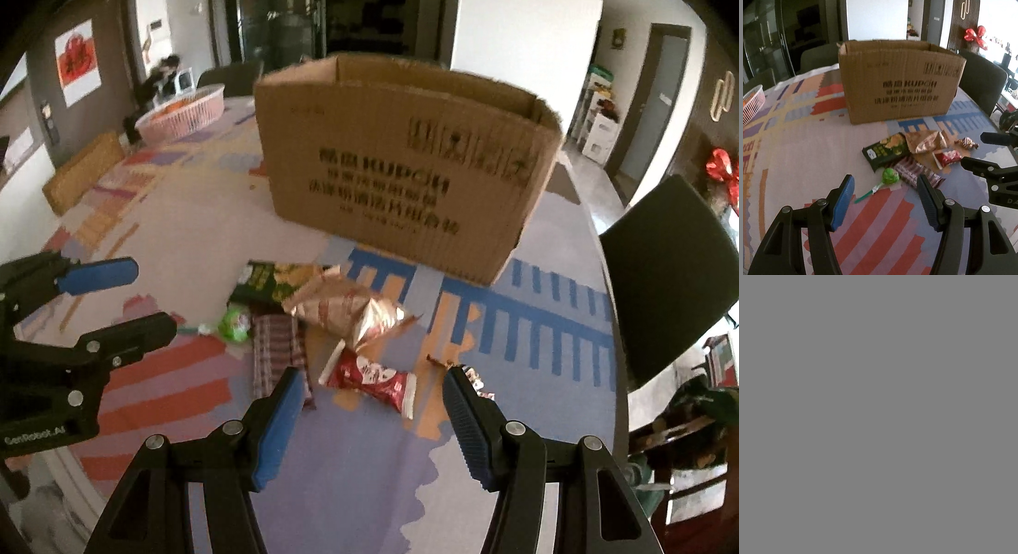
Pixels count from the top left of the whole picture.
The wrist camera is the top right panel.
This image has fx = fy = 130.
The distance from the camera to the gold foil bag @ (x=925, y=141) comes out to 20 cm.
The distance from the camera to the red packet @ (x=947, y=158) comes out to 20 cm.
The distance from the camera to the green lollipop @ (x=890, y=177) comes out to 18 cm.
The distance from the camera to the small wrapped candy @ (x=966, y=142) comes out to 22 cm.
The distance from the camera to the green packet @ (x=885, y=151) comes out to 21 cm.
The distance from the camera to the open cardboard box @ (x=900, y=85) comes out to 21 cm.
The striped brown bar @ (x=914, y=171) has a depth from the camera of 20 cm.
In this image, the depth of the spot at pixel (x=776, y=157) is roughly 23 cm.
